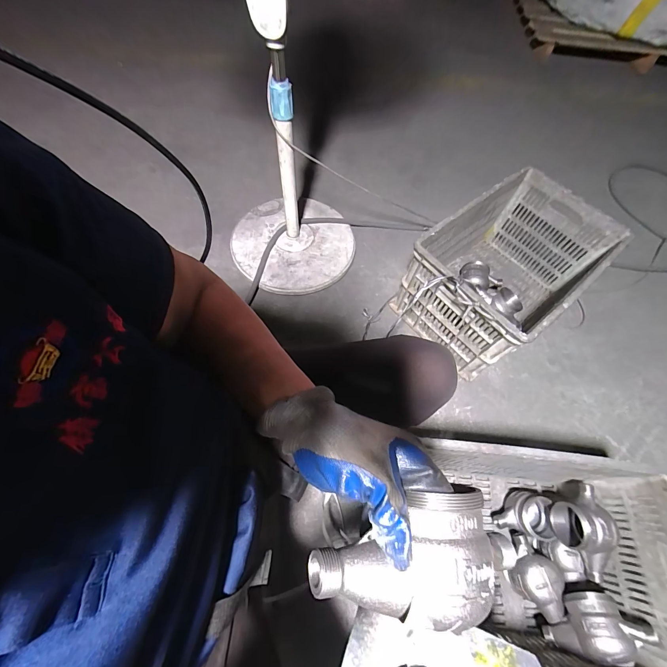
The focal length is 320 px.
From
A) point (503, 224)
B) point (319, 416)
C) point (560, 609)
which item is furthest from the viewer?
point (503, 224)

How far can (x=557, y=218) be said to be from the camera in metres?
0.84

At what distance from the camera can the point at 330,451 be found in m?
0.20

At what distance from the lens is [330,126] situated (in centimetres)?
111.1

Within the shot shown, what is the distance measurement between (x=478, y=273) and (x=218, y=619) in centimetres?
87.3

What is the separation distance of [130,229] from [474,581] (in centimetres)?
32.5

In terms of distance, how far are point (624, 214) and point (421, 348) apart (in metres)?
1.22

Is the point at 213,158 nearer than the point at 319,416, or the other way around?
the point at 319,416

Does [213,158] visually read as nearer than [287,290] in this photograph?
No

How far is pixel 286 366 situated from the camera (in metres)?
0.26

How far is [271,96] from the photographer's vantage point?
595 millimetres

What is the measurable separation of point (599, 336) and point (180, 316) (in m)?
1.10

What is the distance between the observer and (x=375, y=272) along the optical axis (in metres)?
0.97

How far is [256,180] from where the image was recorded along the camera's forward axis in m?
1.12

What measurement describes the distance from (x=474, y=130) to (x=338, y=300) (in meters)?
0.92

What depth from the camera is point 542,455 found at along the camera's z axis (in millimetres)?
512

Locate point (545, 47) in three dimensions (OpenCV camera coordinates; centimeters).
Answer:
(91.2, -123.0, 136.0)

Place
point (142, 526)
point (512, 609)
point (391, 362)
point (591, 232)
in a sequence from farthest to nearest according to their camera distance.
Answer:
point (591, 232)
point (512, 609)
point (391, 362)
point (142, 526)

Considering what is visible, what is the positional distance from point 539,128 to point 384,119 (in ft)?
1.95

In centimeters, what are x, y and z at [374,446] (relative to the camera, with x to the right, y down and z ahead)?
(2.7, 7.3, 20.6)

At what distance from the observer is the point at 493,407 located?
2.653ft

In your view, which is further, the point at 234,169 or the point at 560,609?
the point at 234,169

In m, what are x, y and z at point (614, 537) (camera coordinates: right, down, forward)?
(0.505, 0.365, 0.568)
